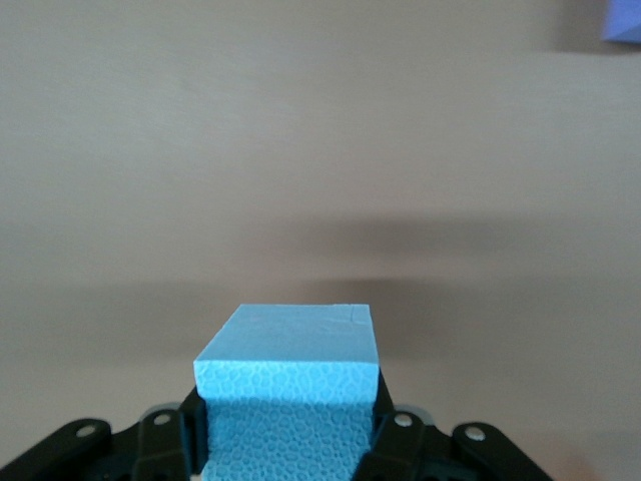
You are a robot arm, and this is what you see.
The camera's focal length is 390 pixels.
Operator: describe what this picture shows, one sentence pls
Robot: A black gripper holds a light blue foam block over a plain grayish surface, with part of a blue-purple block visible in the top right corner.
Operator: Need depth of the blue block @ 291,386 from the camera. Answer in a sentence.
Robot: The blue block @ 291,386 lies at roughly 123 millimetres from the camera.
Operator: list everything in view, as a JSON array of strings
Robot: ["light blue foam block", "black gripper fingers with screws", "part of a blue-purple block", "plain grayish surface"]
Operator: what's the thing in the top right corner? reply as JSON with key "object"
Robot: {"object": "part of a blue-purple block"}
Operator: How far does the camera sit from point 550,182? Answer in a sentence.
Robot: The estimated depth of point 550,182 from the camera is 299 millimetres.
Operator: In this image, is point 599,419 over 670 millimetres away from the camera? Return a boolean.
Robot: False
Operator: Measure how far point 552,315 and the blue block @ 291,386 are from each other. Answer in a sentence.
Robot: Between point 552,315 and the blue block @ 291,386, the distance is 284 millimetres.
